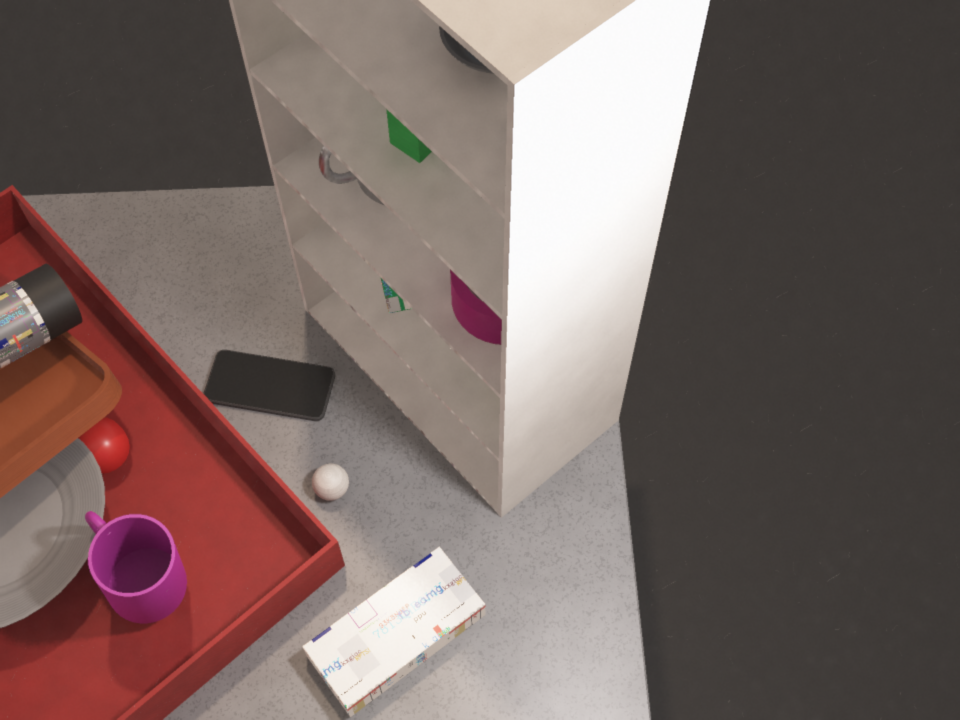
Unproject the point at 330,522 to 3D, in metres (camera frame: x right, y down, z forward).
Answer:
(-0.162, 0.176, 1.372)

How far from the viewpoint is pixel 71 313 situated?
1.39 meters

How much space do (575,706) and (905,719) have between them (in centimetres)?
104.1

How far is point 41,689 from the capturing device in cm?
128.6

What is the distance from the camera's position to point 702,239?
2535 millimetres

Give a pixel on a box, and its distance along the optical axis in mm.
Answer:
(394,631), 1276 mm

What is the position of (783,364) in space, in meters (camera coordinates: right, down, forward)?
(0.574, 0.009, 2.402)

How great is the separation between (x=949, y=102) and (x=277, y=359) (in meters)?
1.83

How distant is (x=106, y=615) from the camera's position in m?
1.32

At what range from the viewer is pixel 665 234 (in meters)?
2.54

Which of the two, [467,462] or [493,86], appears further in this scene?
[467,462]

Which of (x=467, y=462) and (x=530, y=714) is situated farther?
(x=467, y=462)

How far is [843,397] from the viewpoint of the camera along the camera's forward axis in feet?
7.77

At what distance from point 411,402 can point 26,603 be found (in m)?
0.45

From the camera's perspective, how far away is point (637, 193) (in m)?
1.00

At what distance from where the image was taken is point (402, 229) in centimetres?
120.7

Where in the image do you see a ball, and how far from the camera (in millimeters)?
[330,482], 1353 millimeters

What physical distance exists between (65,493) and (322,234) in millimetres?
384

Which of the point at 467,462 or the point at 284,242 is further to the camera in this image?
the point at 284,242
